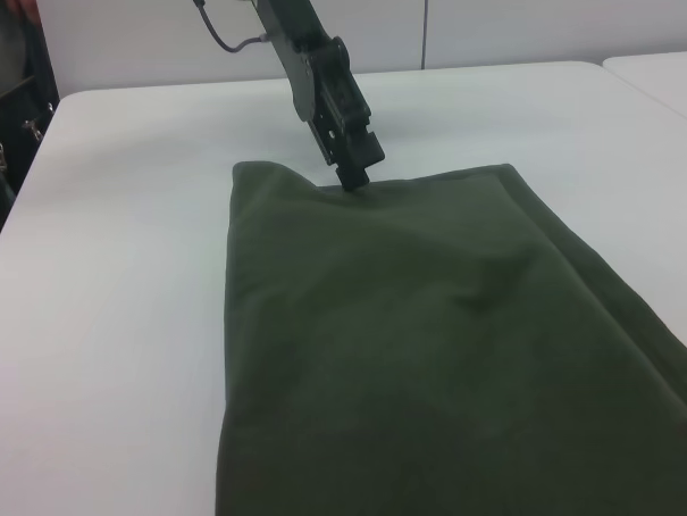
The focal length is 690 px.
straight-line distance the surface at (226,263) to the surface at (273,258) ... 3cm
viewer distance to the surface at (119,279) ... 45cm
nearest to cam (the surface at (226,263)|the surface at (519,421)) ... The surface at (519,421)
